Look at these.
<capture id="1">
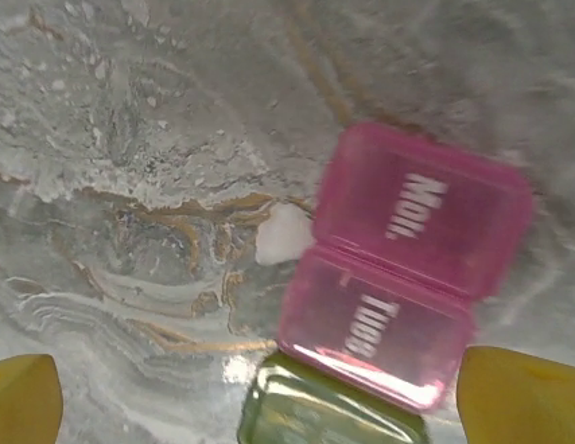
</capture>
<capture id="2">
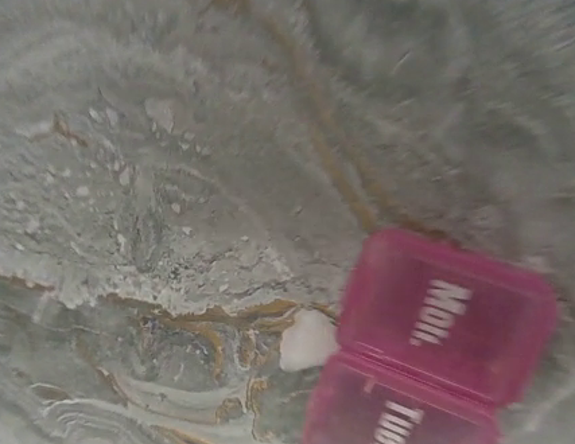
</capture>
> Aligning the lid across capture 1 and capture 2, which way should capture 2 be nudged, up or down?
Up.
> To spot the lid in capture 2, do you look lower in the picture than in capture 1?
Yes.
